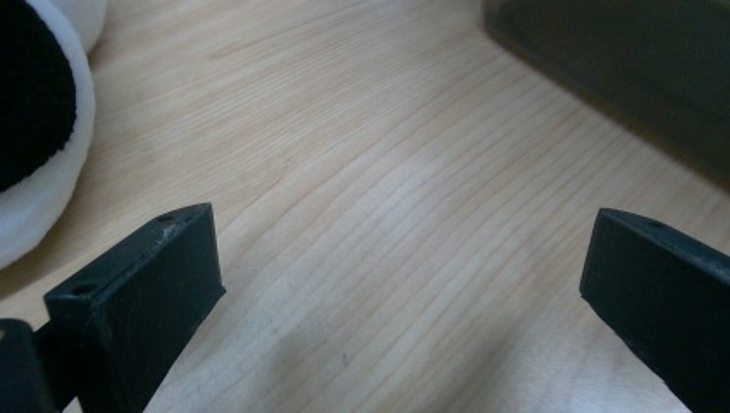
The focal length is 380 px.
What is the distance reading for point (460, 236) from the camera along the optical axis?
13.6 cm

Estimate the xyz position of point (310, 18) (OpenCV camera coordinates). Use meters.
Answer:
(-0.031, -0.108, 0.213)

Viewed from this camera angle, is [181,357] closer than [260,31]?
Yes

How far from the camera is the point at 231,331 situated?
0.120m

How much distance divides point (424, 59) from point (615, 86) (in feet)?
0.299

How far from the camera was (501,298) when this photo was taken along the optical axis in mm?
123

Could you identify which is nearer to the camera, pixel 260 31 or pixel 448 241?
pixel 448 241

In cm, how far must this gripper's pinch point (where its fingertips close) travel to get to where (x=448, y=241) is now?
3.0

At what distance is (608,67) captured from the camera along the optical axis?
18.2 centimetres

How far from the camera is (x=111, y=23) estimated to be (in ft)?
0.713

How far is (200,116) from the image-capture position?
17.3 centimetres

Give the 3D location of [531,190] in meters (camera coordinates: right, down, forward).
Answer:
(0.065, -0.007, 0.146)

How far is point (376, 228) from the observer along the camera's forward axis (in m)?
0.139

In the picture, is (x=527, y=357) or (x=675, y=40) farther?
(x=675, y=40)

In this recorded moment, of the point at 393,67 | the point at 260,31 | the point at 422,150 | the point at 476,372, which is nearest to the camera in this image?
the point at 476,372

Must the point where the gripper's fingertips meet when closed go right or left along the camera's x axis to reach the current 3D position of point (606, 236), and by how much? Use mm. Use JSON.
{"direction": "right", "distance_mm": 43}

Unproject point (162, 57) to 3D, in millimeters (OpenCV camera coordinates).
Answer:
(-108, -80, 198)

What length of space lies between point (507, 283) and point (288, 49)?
15.9 cm

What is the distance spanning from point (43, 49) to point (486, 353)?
17.0 centimetres

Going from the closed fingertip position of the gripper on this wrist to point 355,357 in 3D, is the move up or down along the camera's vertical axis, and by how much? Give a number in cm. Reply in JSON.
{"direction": "down", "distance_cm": 3.9}

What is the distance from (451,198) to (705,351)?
0.090m

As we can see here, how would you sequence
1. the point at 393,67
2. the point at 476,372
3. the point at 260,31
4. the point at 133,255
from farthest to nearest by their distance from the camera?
1. the point at 260,31
2. the point at 393,67
3. the point at 476,372
4. the point at 133,255

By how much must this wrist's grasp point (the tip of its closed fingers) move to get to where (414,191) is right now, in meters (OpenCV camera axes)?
(0.010, -0.013, 0.034)

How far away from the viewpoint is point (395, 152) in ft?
0.518

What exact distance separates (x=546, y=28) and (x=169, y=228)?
0.212 metres

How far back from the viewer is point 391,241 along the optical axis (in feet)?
0.446

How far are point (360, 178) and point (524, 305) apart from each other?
0.075 metres
